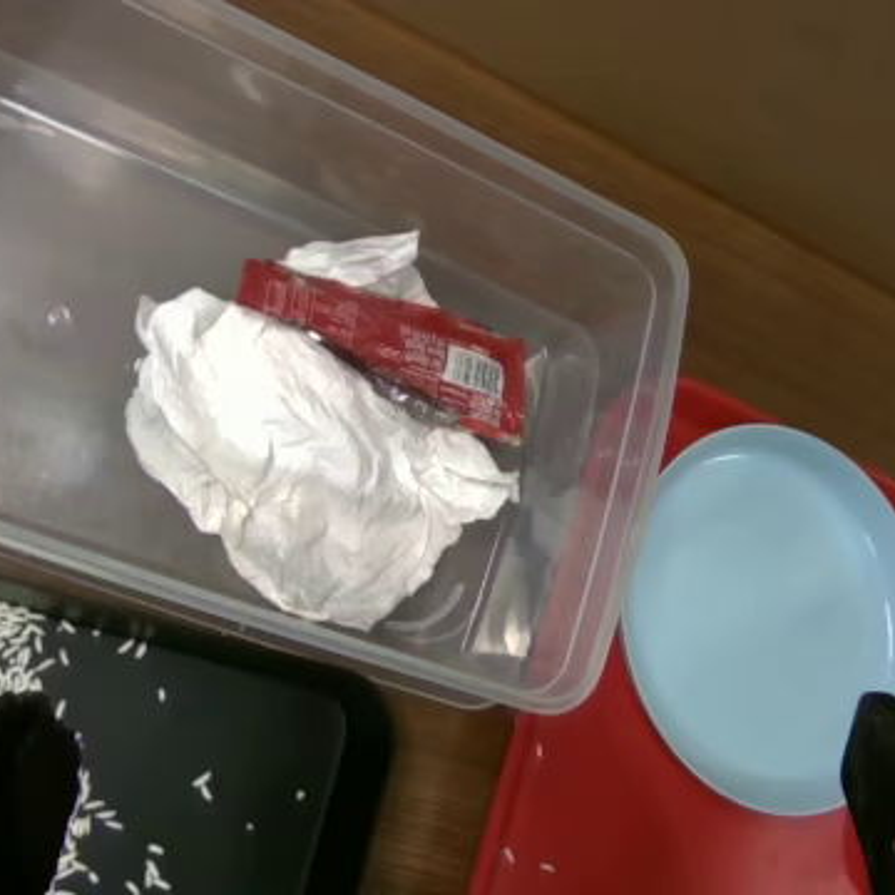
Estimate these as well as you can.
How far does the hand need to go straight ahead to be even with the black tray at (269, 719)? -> Approx. 166 mm.
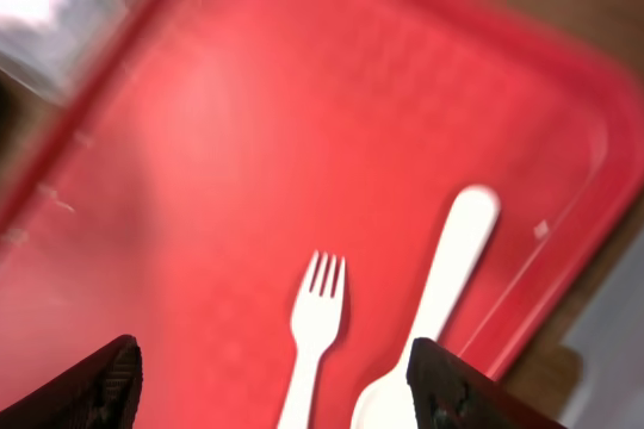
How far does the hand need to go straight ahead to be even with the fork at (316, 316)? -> Approx. 95 mm.
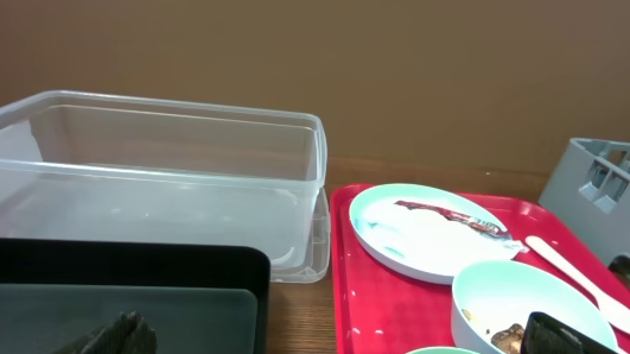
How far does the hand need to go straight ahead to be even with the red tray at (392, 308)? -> Approx. 193 mm.
